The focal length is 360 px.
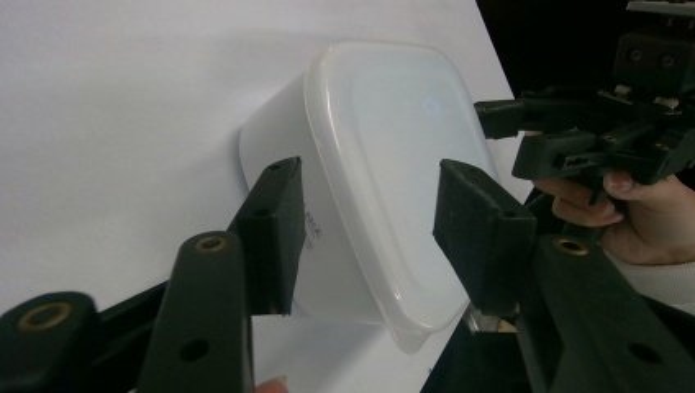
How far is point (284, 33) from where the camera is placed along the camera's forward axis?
0.201 m

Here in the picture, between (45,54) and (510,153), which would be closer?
(45,54)

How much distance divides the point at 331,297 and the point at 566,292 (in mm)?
95

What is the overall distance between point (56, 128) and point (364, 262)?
109 millimetres

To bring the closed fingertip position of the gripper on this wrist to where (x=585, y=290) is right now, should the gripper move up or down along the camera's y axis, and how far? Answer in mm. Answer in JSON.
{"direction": "down", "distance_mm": 21}

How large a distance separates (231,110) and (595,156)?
19.0 cm

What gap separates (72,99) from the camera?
0.392 ft

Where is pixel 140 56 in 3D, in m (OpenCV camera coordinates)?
(-0.082, -0.056, 0.140)

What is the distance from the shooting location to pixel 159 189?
5.22 inches

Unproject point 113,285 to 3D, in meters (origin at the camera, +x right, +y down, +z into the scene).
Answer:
(-0.076, 0.029, 0.115)

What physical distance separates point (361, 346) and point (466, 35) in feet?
1.294

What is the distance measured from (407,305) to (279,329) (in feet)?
0.210

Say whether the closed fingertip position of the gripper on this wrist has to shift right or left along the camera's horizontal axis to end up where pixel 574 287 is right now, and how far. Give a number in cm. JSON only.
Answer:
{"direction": "right", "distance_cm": 3.4}

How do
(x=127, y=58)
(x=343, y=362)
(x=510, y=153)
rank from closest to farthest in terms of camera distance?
1. (x=127, y=58)
2. (x=343, y=362)
3. (x=510, y=153)

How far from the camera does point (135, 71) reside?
0.137 meters

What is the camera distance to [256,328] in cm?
14.6

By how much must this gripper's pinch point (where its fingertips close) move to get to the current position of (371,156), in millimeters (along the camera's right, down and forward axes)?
(4, -10, 18)

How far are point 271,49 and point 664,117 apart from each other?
0.746 ft

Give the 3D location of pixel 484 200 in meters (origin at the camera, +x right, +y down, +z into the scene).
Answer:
(0.031, 0.001, 0.082)

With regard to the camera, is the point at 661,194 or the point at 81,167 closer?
the point at 81,167

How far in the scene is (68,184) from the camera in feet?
0.370

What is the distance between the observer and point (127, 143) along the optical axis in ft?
0.421

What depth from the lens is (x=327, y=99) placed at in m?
0.116

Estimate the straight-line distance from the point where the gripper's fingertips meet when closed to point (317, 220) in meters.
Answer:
0.031

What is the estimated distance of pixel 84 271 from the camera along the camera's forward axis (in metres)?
0.110

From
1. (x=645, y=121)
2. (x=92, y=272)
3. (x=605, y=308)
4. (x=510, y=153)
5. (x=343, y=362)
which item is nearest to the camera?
(x=605, y=308)

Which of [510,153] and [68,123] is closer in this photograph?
[68,123]
